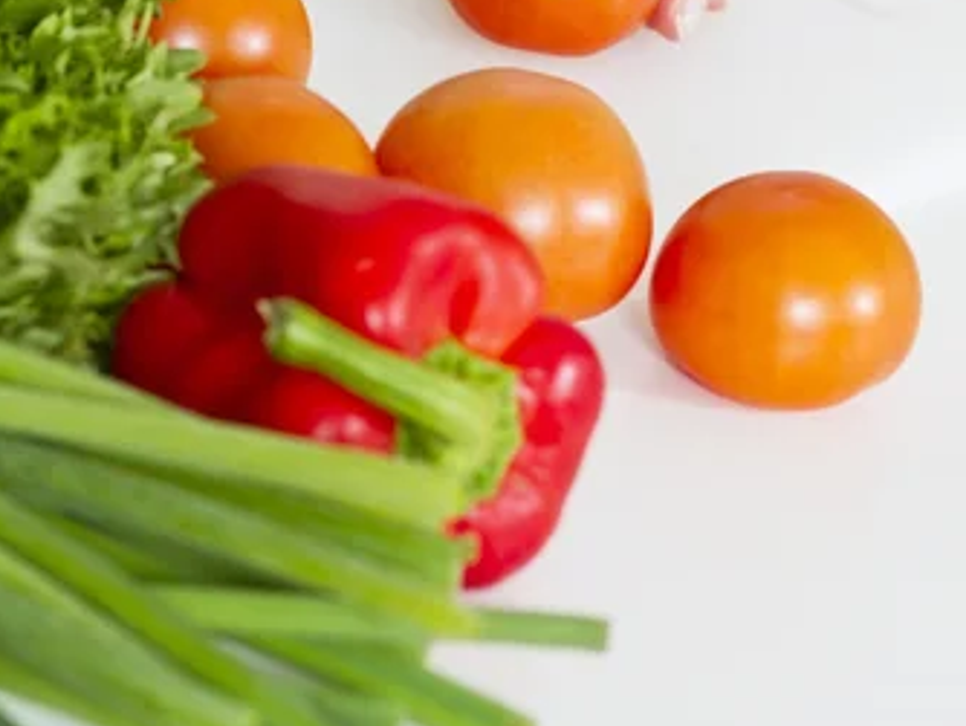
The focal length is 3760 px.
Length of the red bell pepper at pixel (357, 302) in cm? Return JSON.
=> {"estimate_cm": 10.6}
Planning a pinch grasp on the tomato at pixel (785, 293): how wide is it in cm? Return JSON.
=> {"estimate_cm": 7.2}
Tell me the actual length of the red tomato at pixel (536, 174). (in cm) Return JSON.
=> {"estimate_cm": 7.4}
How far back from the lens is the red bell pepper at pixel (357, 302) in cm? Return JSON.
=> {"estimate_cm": 87.9}
